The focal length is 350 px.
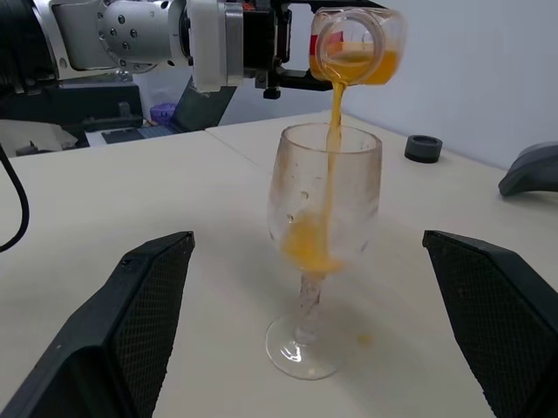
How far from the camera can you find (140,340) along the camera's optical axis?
0.07 metres

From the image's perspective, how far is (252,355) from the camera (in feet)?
0.86

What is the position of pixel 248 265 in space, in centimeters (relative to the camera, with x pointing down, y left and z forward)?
(5.7, 2.7, 35.3)

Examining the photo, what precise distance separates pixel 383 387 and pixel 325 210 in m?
0.14

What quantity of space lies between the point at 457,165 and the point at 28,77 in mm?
623

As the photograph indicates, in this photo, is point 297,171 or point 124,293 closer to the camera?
point 124,293

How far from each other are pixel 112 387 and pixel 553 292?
0.08m

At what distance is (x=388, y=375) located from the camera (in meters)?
0.25

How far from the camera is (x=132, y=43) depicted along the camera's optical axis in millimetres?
246

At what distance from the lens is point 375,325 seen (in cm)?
29.1

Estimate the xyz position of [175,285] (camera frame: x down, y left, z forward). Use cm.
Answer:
(1.9, 2.5, 8.6)

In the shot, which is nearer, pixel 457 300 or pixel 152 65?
pixel 457 300

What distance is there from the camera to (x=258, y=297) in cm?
31.5

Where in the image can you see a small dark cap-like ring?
[423,148]

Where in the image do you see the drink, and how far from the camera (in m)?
(333, 130), 0.211 m

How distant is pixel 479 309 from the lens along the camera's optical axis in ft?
0.25

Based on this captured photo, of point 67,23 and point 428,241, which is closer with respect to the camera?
point 428,241

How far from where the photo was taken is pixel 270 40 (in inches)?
8.90

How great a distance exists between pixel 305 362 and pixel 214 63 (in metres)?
0.23
